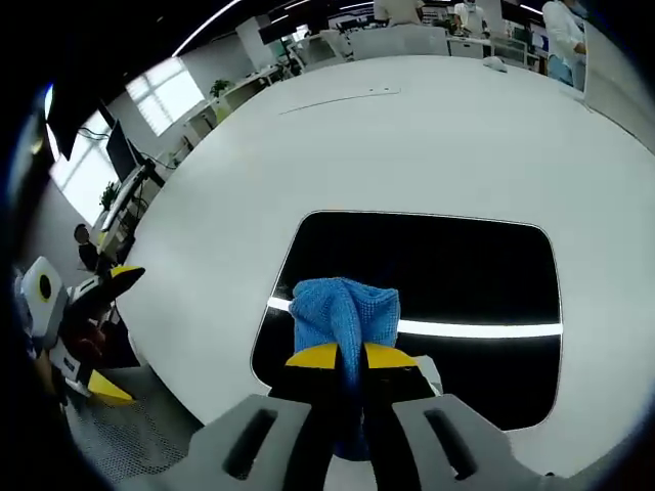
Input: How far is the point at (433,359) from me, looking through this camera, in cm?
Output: About 11.3 cm.
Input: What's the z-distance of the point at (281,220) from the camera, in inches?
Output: Its depth is about 8.8 in.
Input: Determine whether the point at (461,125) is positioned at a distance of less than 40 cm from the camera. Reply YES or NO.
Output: YES.
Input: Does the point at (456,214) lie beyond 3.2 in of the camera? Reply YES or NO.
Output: YES.
